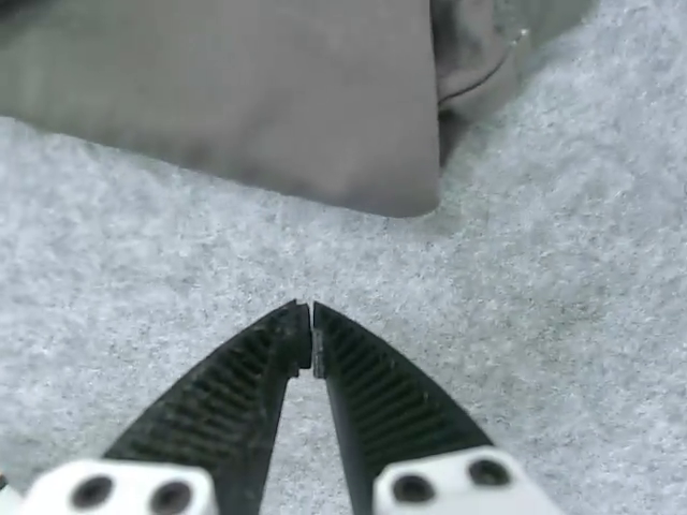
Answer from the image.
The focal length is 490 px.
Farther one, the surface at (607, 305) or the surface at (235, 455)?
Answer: surface at (607, 305)
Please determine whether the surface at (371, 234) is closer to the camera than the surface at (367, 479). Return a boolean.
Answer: False
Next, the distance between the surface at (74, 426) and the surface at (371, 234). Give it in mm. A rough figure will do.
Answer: 136
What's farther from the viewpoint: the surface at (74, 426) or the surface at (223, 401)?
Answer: surface at (74, 426)
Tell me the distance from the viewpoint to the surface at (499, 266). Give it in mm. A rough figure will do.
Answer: 164
